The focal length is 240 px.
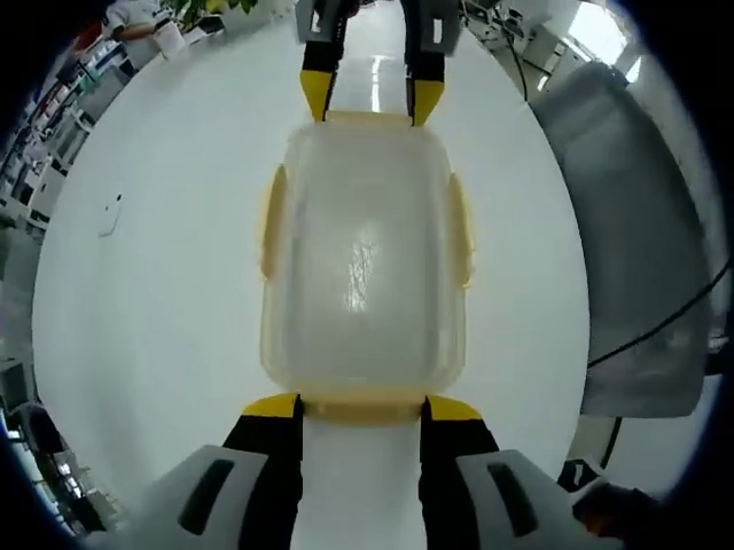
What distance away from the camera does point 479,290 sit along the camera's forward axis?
0.575ft

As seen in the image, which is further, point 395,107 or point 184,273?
point 395,107

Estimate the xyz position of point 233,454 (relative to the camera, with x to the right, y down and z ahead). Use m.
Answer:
(-0.040, 0.052, 0.053)

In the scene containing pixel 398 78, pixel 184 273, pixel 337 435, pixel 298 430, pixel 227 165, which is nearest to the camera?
pixel 298 430

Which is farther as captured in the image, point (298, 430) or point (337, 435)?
point (337, 435)

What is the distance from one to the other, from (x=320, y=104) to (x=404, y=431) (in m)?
0.237

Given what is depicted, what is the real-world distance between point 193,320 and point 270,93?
278mm

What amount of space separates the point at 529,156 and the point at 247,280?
32.2 cm

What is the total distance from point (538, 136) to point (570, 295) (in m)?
0.213

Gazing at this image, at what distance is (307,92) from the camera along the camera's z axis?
0.117 metres

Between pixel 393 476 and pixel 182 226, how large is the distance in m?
0.291

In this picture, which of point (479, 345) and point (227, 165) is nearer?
point (479, 345)

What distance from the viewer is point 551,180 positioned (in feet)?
0.657

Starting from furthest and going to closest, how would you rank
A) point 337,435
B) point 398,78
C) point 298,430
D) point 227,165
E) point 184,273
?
point 398,78, point 227,165, point 184,273, point 337,435, point 298,430

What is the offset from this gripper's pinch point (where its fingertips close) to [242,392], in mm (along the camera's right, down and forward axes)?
(-91, 34, 34)

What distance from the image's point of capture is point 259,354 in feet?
0.538

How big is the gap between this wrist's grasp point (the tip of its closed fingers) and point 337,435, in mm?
71

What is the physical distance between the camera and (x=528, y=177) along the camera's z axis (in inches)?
7.83

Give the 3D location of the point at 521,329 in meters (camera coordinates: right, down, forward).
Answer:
(0.132, 0.038, 0.170)

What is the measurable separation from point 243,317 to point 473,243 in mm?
191

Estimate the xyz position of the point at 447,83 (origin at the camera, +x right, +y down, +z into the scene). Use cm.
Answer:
(11.4, -27.1, 22.8)

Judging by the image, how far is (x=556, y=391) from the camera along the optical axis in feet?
0.518

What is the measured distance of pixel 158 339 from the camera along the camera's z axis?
6.44 inches

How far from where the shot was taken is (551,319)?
17.1 cm

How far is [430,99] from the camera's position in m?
0.120

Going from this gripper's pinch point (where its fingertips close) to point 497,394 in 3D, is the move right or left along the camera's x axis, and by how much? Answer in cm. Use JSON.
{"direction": "right", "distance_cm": 11.1}

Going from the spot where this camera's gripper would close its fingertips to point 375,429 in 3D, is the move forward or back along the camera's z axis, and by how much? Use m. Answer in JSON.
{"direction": "forward", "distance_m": 0.031}
